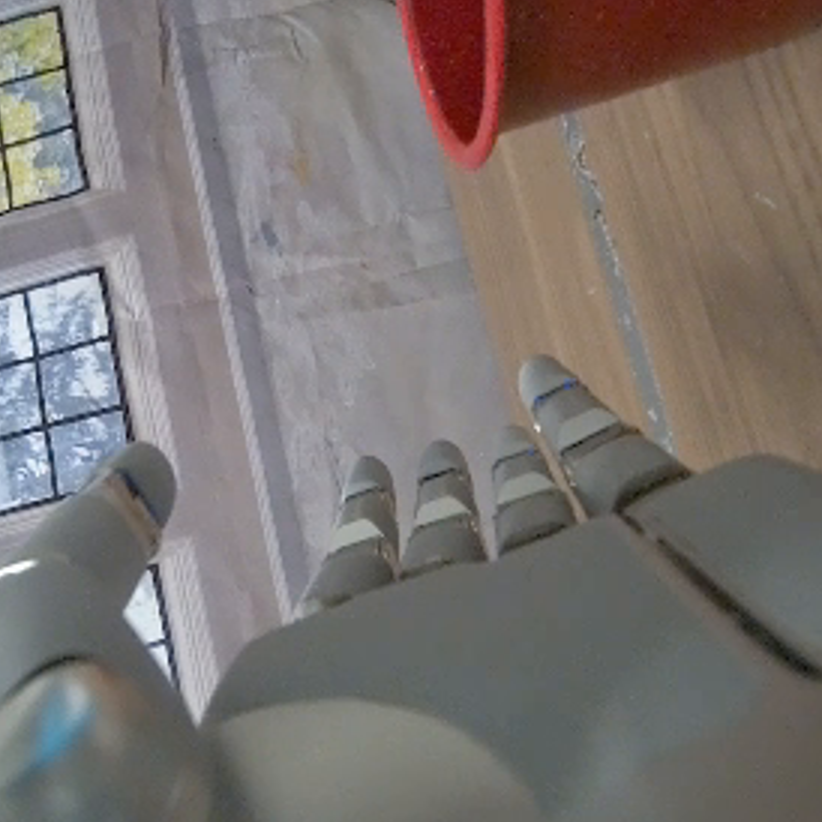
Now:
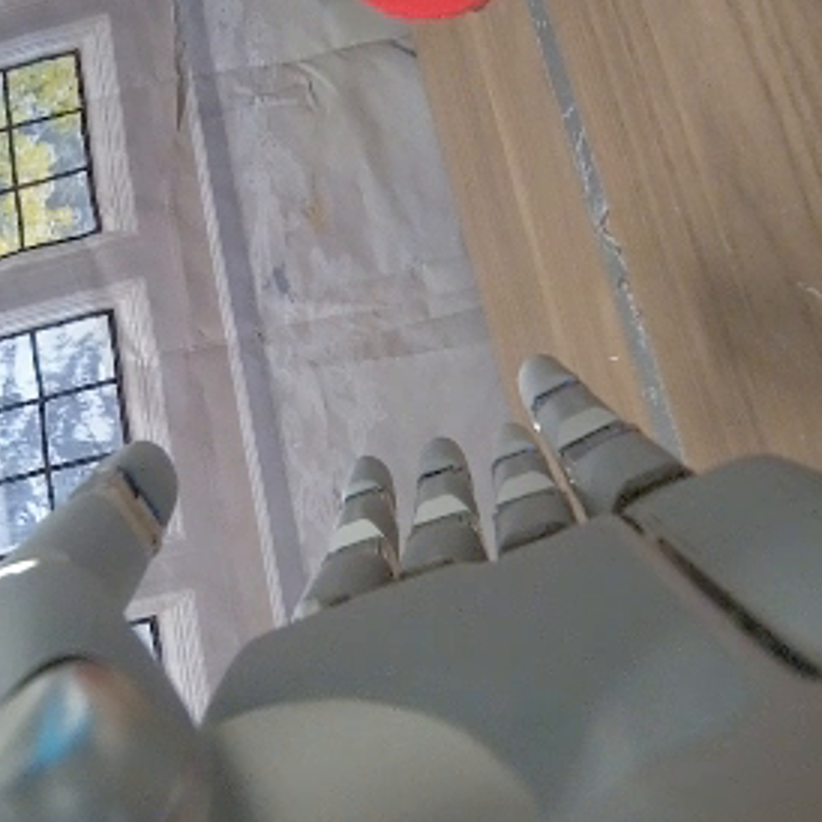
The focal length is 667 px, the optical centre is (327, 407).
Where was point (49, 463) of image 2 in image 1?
[46, 420]
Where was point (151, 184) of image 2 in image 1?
[137, 141]
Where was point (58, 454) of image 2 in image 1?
[55, 411]
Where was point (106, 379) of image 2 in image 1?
[99, 336]
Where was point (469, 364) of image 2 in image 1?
[455, 313]
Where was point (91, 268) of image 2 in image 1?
[81, 226]
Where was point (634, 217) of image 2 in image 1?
[609, 150]
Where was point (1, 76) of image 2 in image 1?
out of view
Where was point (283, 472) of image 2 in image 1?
[275, 423]
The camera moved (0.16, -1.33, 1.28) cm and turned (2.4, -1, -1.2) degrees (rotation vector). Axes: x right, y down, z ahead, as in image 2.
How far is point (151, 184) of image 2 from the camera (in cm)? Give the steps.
Match in image 1: (137, 141)
Lens distortion: small, but non-square pixels can throw off triangulation
Depth by eye ≈ 54.7 cm
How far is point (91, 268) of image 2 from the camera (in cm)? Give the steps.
Match in image 1: (81, 226)
Lens distortion: small, but non-square pixels can throw off triangulation
Depth by eye ≈ 53.9 cm
